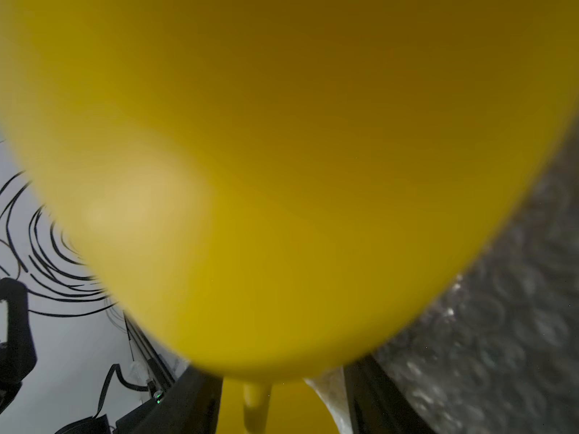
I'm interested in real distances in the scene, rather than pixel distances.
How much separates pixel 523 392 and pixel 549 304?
23mm

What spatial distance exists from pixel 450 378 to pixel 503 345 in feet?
0.061

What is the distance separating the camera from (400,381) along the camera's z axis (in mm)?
83

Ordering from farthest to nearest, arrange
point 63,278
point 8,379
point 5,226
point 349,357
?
point 63,278 > point 5,226 > point 8,379 > point 349,357

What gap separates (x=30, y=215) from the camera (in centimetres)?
46.2

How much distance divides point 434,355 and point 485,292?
25mm

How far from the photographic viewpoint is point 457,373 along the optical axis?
0.232ft

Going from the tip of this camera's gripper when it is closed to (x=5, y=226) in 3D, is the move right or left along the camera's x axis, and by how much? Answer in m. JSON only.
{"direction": "left", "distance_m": 0.527}

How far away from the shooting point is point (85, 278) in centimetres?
53.0

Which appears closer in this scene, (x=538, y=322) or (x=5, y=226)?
(x=538, y=322)

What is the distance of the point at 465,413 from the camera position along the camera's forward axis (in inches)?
2.79

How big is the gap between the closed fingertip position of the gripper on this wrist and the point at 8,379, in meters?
0.244

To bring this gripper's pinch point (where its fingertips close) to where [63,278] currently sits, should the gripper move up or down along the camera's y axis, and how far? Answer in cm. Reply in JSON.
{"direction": "down", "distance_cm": 7.1}

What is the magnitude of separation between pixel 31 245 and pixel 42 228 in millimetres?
34

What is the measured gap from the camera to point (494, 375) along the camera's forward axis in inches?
2.55

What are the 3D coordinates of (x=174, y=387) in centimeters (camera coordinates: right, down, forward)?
(-3.4, 4.7, 7.1)

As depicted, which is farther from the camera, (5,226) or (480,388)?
(5,226)

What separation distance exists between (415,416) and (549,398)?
0.099 feet

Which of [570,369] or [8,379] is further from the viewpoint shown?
[8,379]

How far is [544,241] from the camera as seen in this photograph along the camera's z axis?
55 mm

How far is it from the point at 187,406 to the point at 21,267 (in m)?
0.633

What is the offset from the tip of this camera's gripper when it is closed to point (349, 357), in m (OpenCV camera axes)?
(0.014, -0.023, -0.043)

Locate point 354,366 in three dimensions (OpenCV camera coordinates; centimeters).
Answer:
(2.2, 4.7, 8.3)

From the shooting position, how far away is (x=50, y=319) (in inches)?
19.50

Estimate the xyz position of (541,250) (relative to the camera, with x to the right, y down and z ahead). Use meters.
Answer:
(0.056, 0.007, 0.056)

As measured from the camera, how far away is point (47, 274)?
486 mm

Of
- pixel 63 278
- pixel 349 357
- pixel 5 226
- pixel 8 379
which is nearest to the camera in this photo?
pixel 349 357
